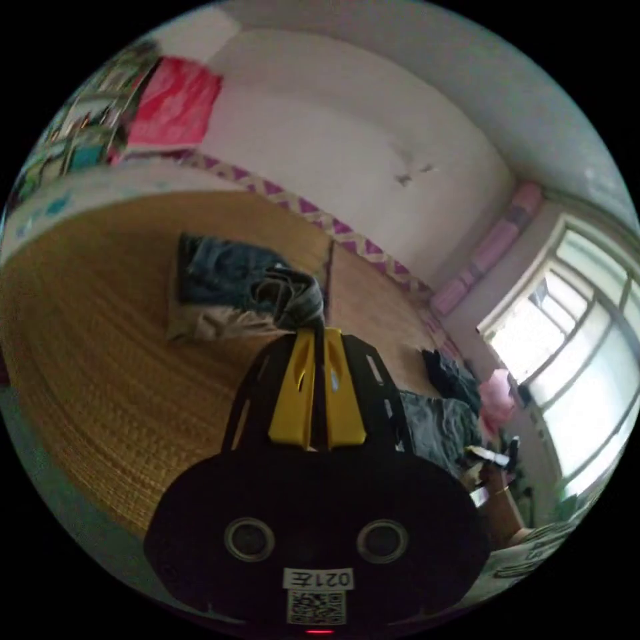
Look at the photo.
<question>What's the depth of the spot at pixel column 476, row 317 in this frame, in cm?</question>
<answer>161.2 centimetres</answer>
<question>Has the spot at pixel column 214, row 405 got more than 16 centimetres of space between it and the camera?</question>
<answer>yes</answer>
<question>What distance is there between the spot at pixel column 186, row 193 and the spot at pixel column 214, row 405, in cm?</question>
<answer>125.9 centimetres</answer>
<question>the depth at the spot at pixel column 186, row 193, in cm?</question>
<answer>80.2 centimetres</answer>
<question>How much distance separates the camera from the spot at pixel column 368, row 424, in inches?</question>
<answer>2.5 inches</answer>
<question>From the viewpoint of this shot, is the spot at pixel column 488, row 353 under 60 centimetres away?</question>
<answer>no</answer>
